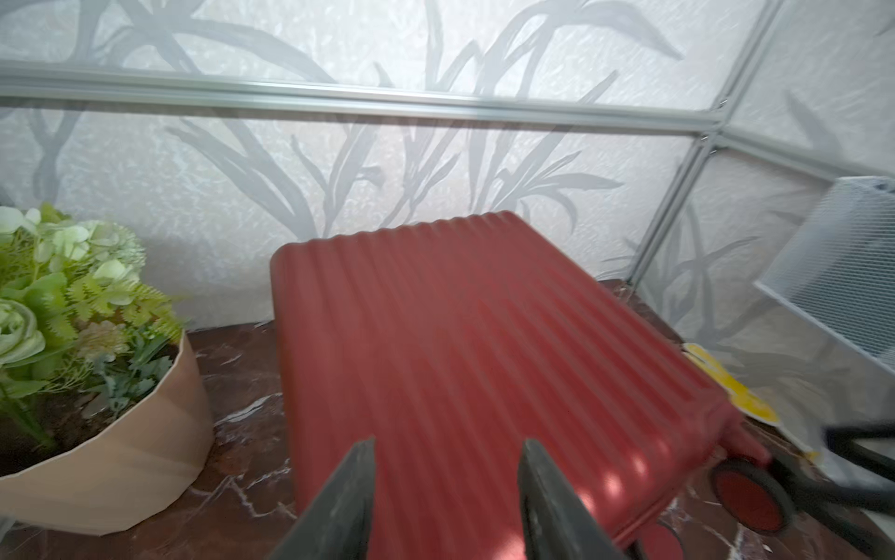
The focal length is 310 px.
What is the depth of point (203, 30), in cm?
38.7
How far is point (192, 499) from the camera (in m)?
0.395
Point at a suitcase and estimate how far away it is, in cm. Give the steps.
Pixel: (455, 345)
Edges: (285, 411), (693, 365)
Size in pixels = sqrt((693 - 285)**2 + (411 - 365)**2) = 411 px
Actual size ~ 38.6 cm
Distance = focal length * actual size / size in pixels = 310 * 38.6 / 411 = 29.1 cm
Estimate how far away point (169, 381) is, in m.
0.320
